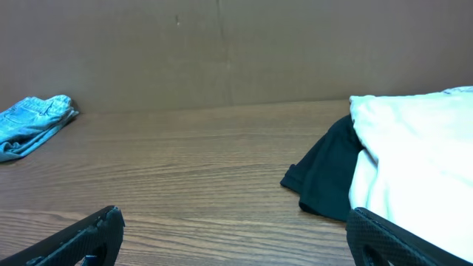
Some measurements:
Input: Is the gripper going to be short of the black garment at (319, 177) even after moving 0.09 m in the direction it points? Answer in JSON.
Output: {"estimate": true}
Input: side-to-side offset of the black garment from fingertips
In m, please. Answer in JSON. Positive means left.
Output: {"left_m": -0.119}
